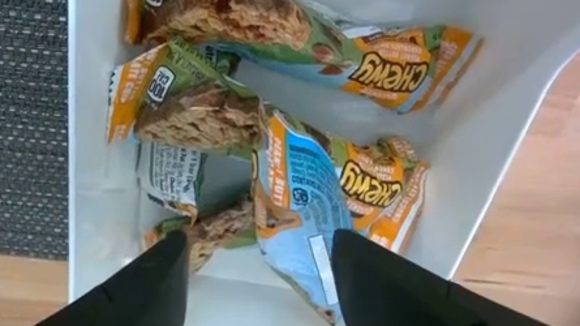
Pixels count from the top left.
Query: Estimate the left/right move needed to align the gripper with the white bin at pixel (86, 144).
Result: 0.05 m left
Query: If we only count the gripper's forward direction, how far is the white bin at pixel (86, 144) from the fingertips?
Result: 0.02 m
